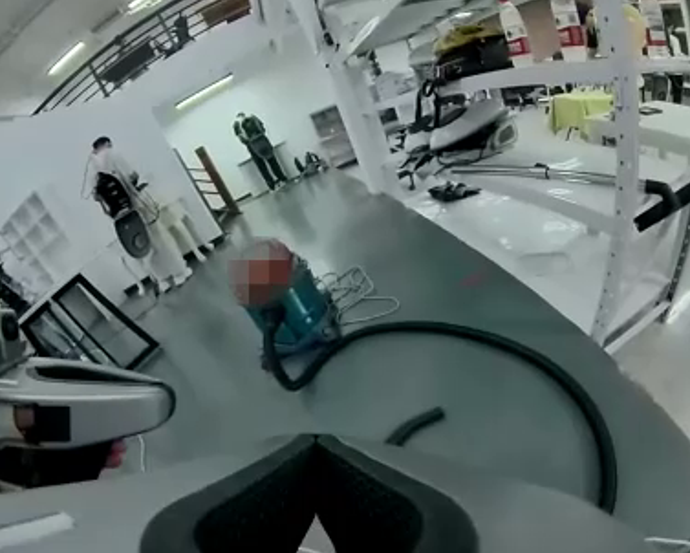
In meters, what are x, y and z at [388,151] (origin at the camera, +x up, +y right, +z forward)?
(1.052, 0.378, 2.254)

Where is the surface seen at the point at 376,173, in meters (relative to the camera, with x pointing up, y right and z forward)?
(0.878, 0.271, 2.315)

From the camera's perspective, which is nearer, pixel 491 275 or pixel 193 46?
pixel 491 275

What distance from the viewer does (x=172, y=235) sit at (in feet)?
9.26

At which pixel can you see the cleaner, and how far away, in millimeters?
(301, 314), 1032 millimeters

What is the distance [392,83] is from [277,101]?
12.884 feet

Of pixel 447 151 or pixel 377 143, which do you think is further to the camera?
pixel 377 143

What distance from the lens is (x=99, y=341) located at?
7.370 feet

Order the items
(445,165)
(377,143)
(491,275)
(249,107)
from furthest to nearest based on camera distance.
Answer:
(249,107) > (377,143) > (445,165) > (491,275)

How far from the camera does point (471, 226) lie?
171.1 cm

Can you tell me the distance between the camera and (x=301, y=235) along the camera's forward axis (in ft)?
7.62

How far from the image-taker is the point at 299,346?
3.458ft

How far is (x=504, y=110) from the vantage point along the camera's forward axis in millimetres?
1173

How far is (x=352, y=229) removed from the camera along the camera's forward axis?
78.76 inches

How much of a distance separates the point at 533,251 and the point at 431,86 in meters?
0.92

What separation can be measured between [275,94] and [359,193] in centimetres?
360.2

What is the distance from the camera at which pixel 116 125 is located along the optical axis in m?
2.37

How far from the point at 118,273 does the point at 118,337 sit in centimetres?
123.8
